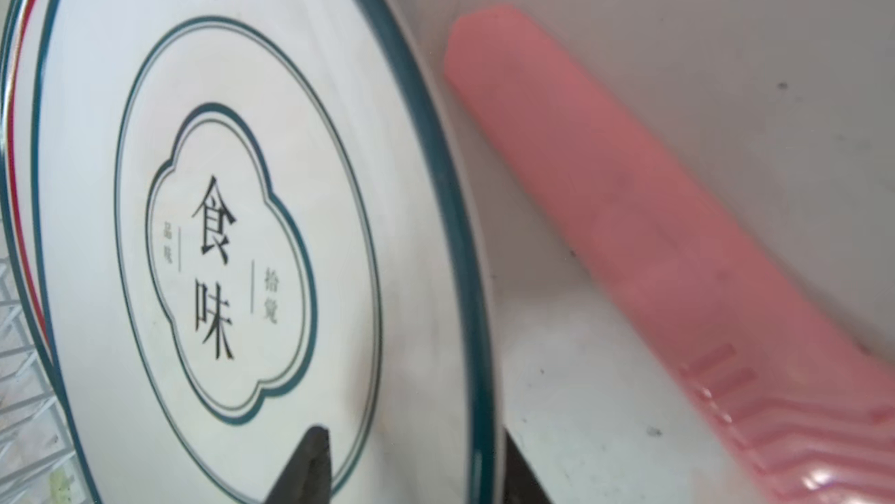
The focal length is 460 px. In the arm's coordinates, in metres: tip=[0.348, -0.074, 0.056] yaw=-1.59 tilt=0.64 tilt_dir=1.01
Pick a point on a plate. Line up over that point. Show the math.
Plate: at (260, 277)
Going straight down, the gripper lands at: (408, 440)
Gap right in the picture ≈ -0.056 m
Gap up in the picture ≈ 0.020 m
Picture right, in the arm's axes = (cos(yaw), sin(yaw)) = (cos(-1.59), sin(-1.59)) = (-0.019, -1.000)
Picture up, in the arm's axes = (-sin(yaw), cos(yaw)) = (1.000, -0.019)
Move = gap right * picture right + gap up * picture up = -0.056 * (-0.019, -1.000) + 0.020 * (1.000, -0.019) = (0.021, 0.056) m
New position = tip + move = (0.348, -0.074) + (0.021, 0.056) = (0.369, -0.018) m
Distance to move = sqrt(0.021^2 + 0.056^2) = 0.060 m
Lined up before the move (within 0.02 m)? 0.060 >= 0.02, so no
